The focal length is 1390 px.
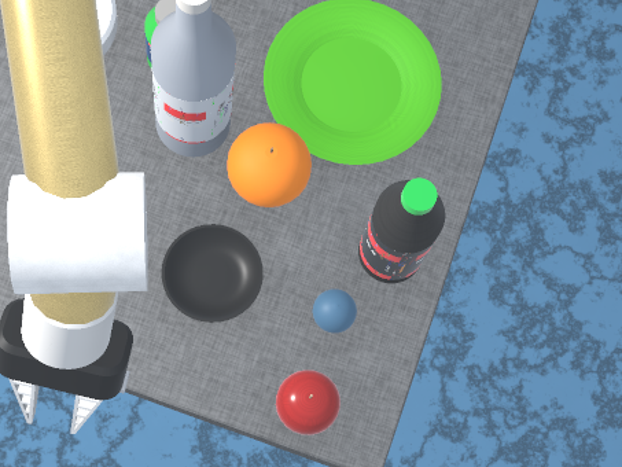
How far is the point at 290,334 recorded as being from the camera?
136.1 centimetres

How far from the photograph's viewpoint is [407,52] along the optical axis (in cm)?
144.4

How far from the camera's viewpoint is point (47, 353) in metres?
1.075

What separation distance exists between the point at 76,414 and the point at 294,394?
0.212 metres

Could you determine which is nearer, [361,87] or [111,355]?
[111,355]

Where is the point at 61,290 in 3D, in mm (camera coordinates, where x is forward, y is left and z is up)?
(992, 179, -41)

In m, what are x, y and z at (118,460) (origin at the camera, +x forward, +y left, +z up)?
(2.156, 0.299, -0.353)

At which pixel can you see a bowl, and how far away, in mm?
(212, 274), 1367 mm

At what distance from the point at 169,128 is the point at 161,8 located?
0.114 m

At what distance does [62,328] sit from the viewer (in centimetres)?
104.4

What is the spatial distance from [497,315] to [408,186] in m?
1.095

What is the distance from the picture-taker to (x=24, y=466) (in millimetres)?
2141

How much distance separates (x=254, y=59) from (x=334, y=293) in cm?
27.0

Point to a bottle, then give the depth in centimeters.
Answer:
(192,72), 121.2 centimeters

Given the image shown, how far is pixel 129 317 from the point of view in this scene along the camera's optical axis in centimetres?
135.2

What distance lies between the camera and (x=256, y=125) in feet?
4.458

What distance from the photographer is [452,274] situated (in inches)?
90.00

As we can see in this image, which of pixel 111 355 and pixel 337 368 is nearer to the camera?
pixel 111 355
